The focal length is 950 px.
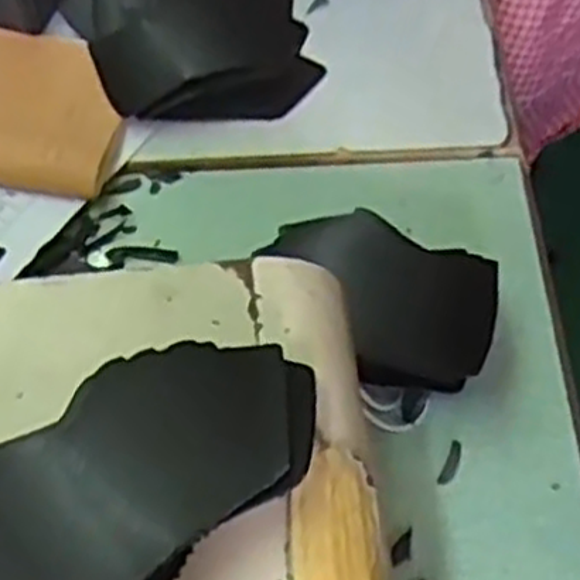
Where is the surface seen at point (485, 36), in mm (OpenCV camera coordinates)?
(148, -191, 759)

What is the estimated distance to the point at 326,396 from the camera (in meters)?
0.405

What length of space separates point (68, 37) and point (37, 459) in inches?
18.97

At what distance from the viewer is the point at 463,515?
53.0cm

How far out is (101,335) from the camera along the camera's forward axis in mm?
421

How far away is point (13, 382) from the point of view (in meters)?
0.412

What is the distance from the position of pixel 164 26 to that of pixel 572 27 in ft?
1.461

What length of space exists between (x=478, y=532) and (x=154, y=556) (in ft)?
0.824

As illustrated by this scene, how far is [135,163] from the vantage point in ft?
2.234

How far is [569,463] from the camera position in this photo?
544mm

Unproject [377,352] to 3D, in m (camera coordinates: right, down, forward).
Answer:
(0.048, 0.036, 0.530)

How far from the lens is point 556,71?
999mm

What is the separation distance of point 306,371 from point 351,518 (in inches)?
2.60

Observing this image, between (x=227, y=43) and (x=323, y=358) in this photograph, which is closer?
(x=323, y=358)

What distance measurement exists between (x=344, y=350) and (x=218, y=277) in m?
0.067

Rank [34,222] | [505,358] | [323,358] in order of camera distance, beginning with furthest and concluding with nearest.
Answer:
1. [34,222]
2. [505,358]
3. [323,358]

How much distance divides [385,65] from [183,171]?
18.2cm

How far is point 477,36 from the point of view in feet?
2.480

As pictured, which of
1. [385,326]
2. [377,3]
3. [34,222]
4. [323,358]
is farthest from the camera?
[377,3]

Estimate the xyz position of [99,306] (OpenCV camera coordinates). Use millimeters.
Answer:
(-87, 8, 433)

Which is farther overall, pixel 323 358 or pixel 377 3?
pixel 377 3

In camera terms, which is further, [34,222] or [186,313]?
[34,222]

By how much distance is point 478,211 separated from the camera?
2.152 ft
